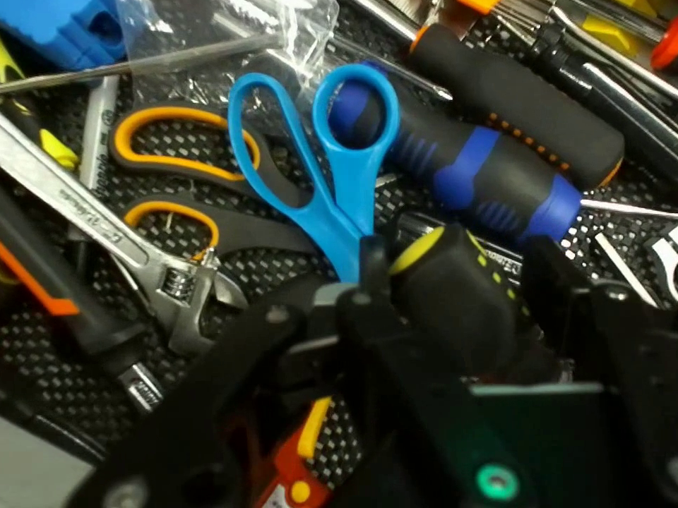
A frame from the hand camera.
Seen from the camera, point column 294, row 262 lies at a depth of 303 mm.
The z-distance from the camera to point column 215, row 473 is 78 mm.
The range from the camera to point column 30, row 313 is 307 mm.
